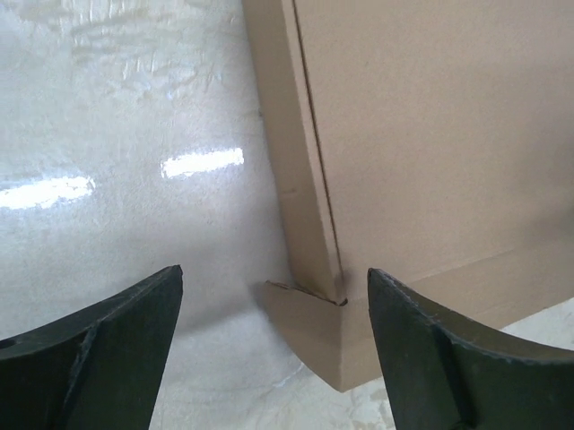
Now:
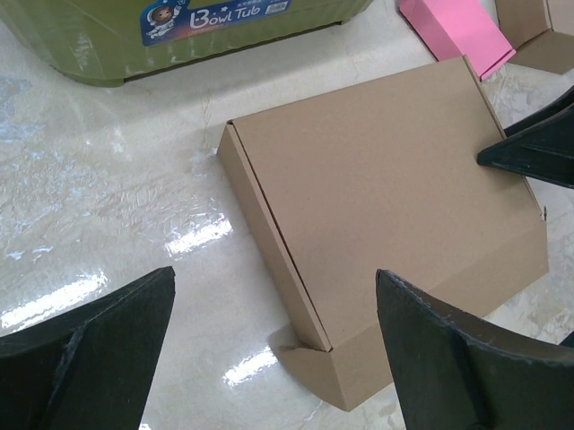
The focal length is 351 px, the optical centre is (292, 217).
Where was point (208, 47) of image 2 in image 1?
out of view
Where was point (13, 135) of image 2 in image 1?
out of view
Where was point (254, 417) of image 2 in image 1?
[205, 367]
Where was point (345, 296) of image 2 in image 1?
[380, 229]
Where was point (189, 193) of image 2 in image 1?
[177, 26]
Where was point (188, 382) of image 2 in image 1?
hidden
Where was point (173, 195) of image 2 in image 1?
[151, 22]
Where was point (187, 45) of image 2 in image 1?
out of view
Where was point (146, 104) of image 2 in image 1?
out of view
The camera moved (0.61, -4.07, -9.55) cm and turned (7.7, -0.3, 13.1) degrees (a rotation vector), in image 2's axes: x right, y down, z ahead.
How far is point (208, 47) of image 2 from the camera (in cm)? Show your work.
Match in image 1: out of view, so can't triangulate
Estimated depth ≈ 28.5 cm
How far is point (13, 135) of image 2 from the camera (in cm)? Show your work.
Match in image 1: out of view, so can't triangulate
Estimated depth ≈ 26.4 cm
